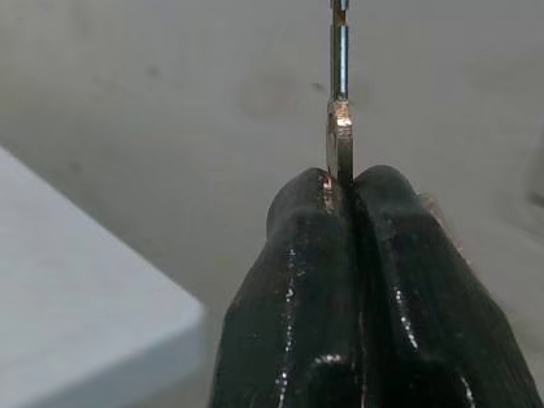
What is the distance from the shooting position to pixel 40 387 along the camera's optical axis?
0.991 feet

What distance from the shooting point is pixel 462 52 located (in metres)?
0.301

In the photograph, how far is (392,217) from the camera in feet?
0.244

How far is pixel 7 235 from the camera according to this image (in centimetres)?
44.5

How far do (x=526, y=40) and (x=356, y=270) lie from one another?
0.258 m

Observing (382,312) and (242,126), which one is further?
(242,126)

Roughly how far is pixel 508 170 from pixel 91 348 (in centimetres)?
26.7

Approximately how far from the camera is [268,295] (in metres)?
0.065

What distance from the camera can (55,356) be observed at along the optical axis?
32.6 centimetres

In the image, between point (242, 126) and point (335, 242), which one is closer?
point (335, 242)

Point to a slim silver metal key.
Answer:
[339,24]

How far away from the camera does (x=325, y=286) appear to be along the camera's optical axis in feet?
0.212

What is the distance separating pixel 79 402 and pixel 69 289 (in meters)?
0.098

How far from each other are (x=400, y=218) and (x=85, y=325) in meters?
0.321

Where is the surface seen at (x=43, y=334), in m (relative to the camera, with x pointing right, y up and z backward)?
(-0.141, -0.080, -0.342)

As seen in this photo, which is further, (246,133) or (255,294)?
(246,133)

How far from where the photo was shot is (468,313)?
0.063 metres

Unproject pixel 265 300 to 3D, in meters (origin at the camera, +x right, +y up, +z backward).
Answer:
(-0.001, -0.011, -0.065)
